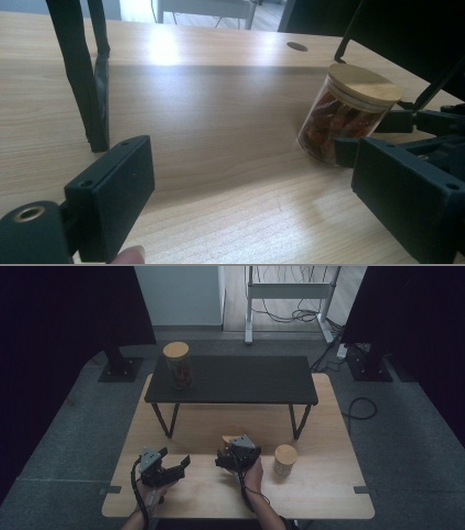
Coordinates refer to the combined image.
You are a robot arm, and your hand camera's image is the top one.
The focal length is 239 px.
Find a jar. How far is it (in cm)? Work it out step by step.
Pixel: (347, 117)
Edge pixels: (314, 101), (373, 129)
Span in pixels = sqrt((373 - 314)**2 + (129 - 101)**2) = 65 px
Physical span ~ 4.6 cm
Depth = focal length * physical span / span in pixels = 239 * 4.6 / 65 = 16.9 cm
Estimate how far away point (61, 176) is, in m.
0.138
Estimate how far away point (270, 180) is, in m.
0.165
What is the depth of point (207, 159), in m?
0.170
